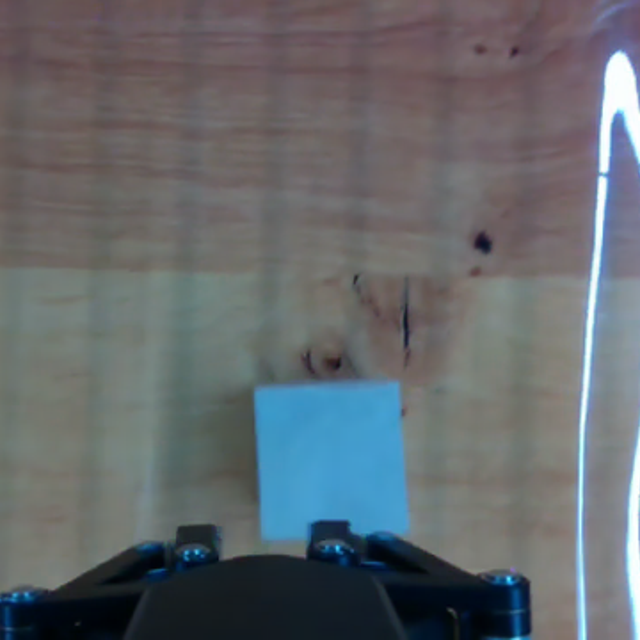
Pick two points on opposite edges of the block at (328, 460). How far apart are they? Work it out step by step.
True size ≈ 5.8 cm
Edges: (259, 464), (404, 456)
Size in pixels = √((404 - 259)² + (464 - 456)²) = 145 px
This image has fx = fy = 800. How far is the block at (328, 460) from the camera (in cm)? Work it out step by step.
Distance from the camera = focal length · true size / size in pixels = 800 · 5.8 / 145 = 32.0 cm
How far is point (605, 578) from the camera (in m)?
0.382
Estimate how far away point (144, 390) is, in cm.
37.7
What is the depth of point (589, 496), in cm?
38.2
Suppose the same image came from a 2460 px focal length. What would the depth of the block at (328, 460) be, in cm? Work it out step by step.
Distance from the camera = focal length · true size / size in pixels = 2460 · 5.8 / 145 = 98.4 cm
